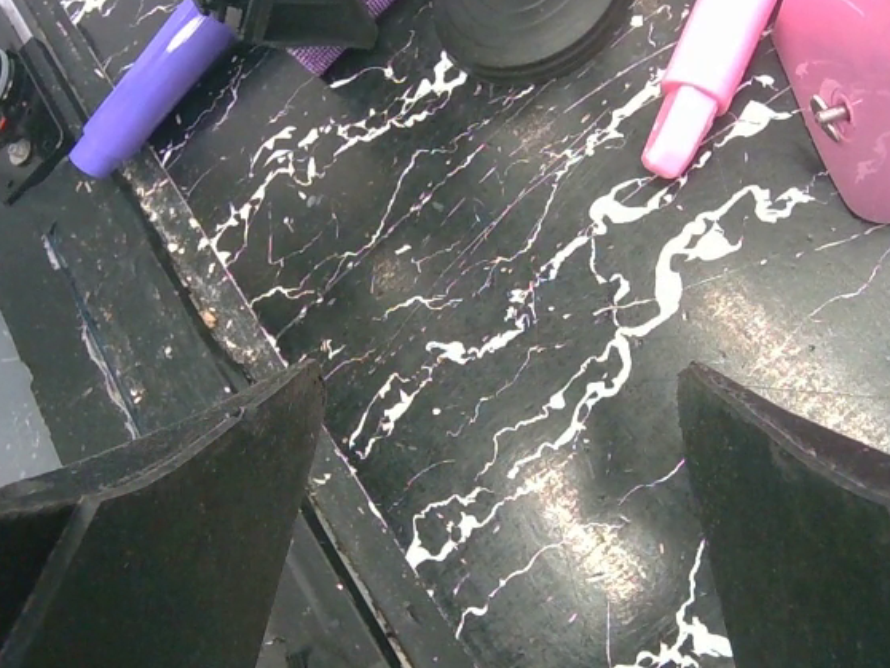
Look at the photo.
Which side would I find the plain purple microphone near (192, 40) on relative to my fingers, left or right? Left
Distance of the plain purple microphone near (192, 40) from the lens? Approx. 37.8 centimeters
